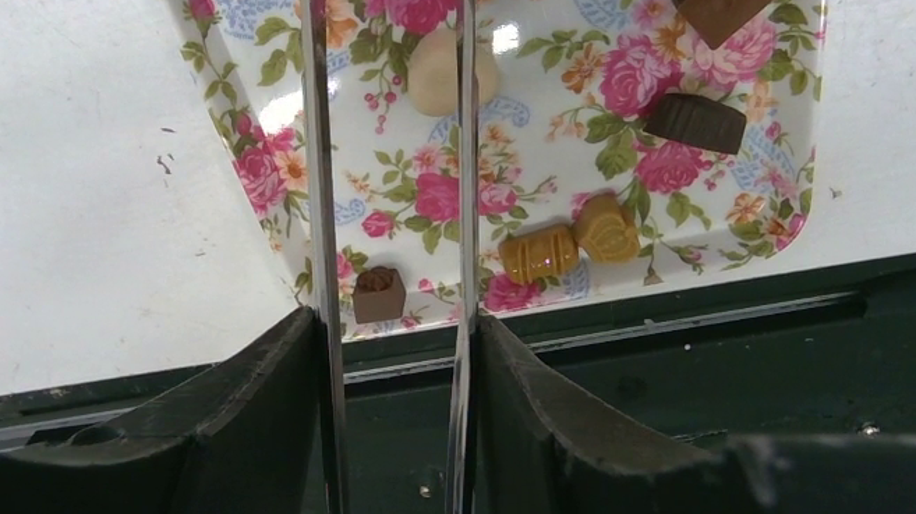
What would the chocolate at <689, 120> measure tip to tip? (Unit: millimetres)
Best guess, 33 millimetres.

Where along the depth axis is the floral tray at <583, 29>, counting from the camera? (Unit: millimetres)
About 214 millimetres from the camera.

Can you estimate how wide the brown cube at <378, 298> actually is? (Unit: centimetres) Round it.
Best guess: 2 centimetres.

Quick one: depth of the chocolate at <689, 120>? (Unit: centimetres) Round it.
The camera is 21 centimetres from the chocolate at <689, 120>.

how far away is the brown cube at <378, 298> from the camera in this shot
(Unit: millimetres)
Around 260 millimetres.

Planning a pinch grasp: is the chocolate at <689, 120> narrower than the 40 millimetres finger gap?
Yes.

